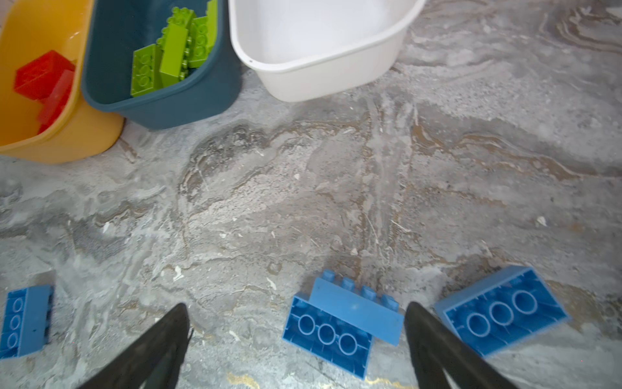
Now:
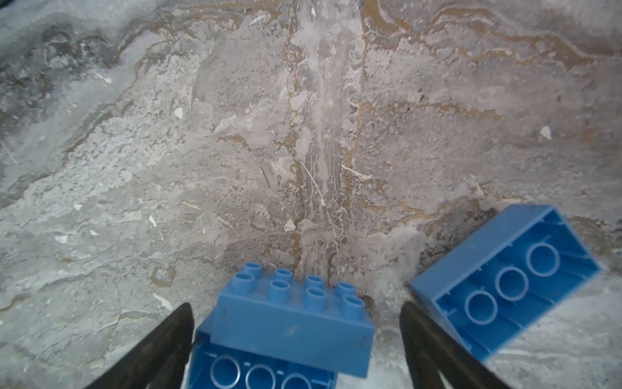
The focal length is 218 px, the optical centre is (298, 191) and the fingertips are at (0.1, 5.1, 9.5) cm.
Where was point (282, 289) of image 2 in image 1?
[350, 283]
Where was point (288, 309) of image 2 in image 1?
[354, 294]
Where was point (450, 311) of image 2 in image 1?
[459, 326]
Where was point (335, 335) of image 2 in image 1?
[380, 315]
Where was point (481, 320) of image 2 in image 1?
[478, 333]
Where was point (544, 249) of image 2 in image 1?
[525, 295]
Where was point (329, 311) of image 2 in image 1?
[377, 301]
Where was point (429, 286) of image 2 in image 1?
[444, 305]
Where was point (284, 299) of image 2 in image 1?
[351, 289]
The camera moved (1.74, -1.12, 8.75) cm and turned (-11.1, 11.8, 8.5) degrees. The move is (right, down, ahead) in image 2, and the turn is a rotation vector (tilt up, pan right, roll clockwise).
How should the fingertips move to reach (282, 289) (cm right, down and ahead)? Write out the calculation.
In image 1: (350, 283)
Lens distortion: small
With the camera's turn undone = (350, 283) rotated by (11.1, -11.8, -8.5) degrees = (311, 230)
Disparity in y = 230 - 289 = -59 px
Pixels from centre = 230 - 191 = 39 px
Depth = (focal length * move down - pixels from centre * move ahead) / disparity = (218 * (-1.12) - 39 * 8.75) / (-59) = (-244.16 - 341.25) / (-59) = -585.41 / (-59) = 9.9 cm
Right of the camera ≈ -0.7 cm
Down from the camera ≈ 4.2 cm
Offset = (right, down, depth) - fingertips = (-0.7, 4.2, 9.9) - (0.1, 5.1, 9.5) = (-0.8, -0.9, 0.4) cm
Is that point where the fingertips would close? maybe
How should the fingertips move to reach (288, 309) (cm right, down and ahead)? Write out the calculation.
In image 1: (354, 294)
Lens distortion: small
With the camera's turn undone = (354, 294) rotated by (11.1, -11.8, -8.5) degrees = (316, 238)
Disparity in y = 238 - 309 = -71 px
Pixels from centre = 238 - 191 = 47 px
Depth = (focal length * move down - pixels from centre * move ahead) / disparity = (218 * (-1.12) - 47 * 8.75) / (-71) = (-244.16 - 411.25) / (-71) = -655.41 / (-71) = 9.2 cm
Right of the camera ≈ -0.4 cm
Down from the camera ≈ 4.7 cm
Offset = (right, down, depth) - fingertips = (-0.4, 4.7, 9.2) - (0.1, 5.1, 9.5) = (-0.5, -0.4, -0.3) cm
Is that point where the fingertips would close? yes
